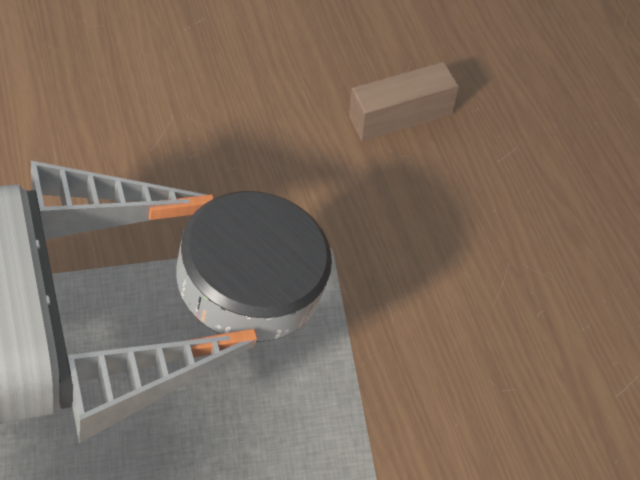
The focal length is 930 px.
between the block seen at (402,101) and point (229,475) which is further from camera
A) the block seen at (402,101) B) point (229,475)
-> A)
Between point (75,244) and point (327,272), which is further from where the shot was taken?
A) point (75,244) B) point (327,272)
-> A)
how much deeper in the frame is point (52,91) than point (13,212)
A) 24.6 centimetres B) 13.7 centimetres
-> A)
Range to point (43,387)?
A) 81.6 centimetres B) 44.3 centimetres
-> B)
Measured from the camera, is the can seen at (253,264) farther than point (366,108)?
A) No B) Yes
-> A)
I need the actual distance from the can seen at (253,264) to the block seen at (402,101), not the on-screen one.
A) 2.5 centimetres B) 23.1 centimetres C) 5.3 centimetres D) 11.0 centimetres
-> B)
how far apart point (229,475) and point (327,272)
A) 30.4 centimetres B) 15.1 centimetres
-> B)
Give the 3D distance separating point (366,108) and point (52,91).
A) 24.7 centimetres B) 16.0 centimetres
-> A)
